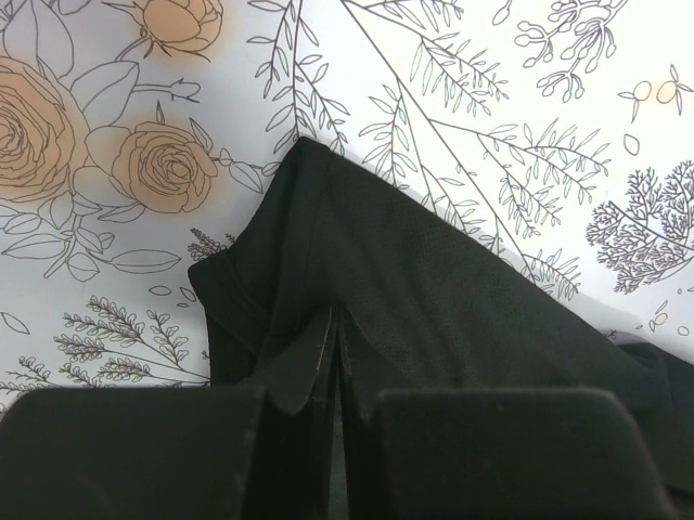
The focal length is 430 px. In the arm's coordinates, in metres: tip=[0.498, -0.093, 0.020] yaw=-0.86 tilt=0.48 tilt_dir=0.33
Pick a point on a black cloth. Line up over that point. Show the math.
Black cloth: at (333, 235)
Spot straight below the gripper: (333, 311)
Error right in the image ≈ 0.001 m
Error up in the image ≈ 0.030 m
Image right, in the arm's axes = (cos(yaw), sin(yaw)) = (cos(-0.86), sin(-0.86)) = (0.652, -0.758)
Image up, in the arm's axes = (-sin(yaw), cos(yaw)) = (0.758, 0.652)
Move = error right * image right + error up * image up = 0.001 * (0.652, -0.758) + 0.030 * (0.758, 0.652) = (0.023, 0.019) m
New position = tip + move = (0.498, -0.093) + (0.023, 0.019) = (0.521, -0.074) m
Distance to move = sqrt(0.023^2 + 0.019^2) = 0.030 m
Lined up to begin with (within 0.02 m)? 0.030 >= 0.02, so no
